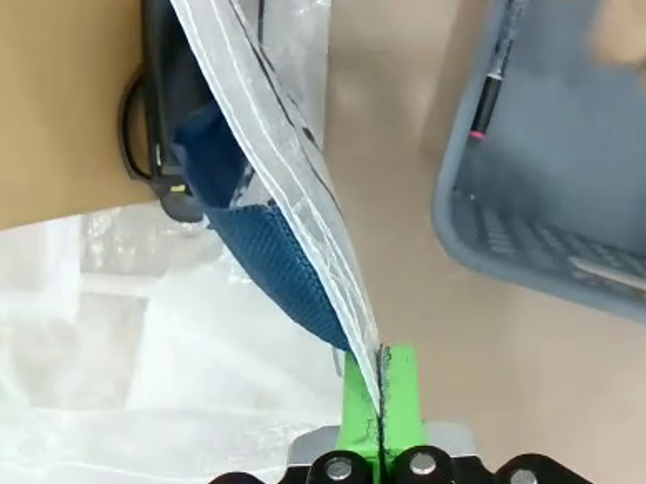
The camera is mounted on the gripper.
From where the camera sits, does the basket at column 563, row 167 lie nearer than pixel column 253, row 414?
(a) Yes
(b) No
(a) Yes
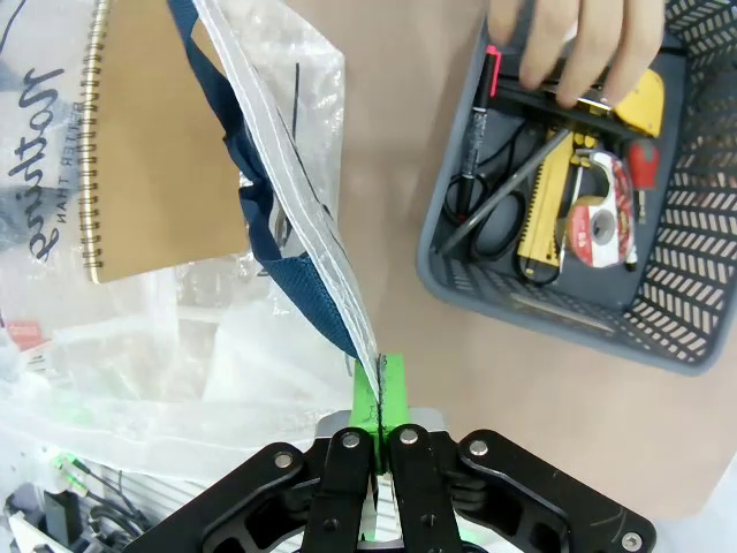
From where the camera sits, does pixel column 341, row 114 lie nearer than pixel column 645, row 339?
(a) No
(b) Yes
(a) No
